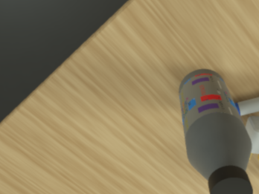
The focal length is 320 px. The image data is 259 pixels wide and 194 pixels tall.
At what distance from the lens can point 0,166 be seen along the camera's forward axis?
0.434 metres

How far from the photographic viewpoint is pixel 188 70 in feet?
1.158

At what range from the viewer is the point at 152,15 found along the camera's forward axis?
33.1 cm

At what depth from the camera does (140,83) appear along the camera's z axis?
36.5 cm

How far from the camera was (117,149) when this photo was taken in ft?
1.342

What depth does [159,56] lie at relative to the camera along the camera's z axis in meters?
0.349

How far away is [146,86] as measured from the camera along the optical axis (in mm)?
366

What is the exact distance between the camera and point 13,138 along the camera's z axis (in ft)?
1.355
